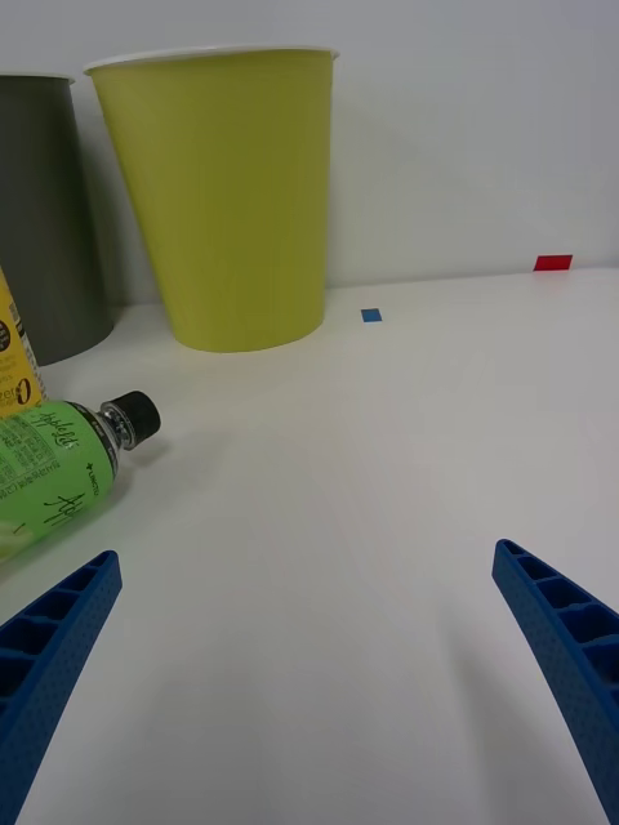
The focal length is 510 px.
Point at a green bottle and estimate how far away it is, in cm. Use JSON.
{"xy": [57, 469], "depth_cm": 24.6}
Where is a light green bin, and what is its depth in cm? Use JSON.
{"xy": [223, 194], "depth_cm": 38.9}
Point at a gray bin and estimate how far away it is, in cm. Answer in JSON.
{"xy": [41, 213], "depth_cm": 41.9}
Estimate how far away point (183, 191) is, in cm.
39.0
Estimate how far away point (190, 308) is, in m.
0.453
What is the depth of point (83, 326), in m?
0.490
